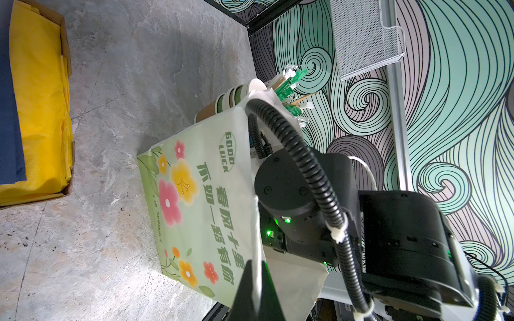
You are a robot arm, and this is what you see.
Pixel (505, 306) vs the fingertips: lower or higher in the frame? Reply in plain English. In the frame, pixel (505, 306) appears lower than the fingertips.
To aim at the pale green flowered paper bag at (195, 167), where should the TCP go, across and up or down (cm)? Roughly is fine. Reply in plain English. Just 6 centimeters left and 0 centimeters up.
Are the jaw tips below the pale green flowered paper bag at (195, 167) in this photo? Yes.
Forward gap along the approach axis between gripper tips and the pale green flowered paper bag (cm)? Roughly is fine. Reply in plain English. I'd say 10 centimeters.
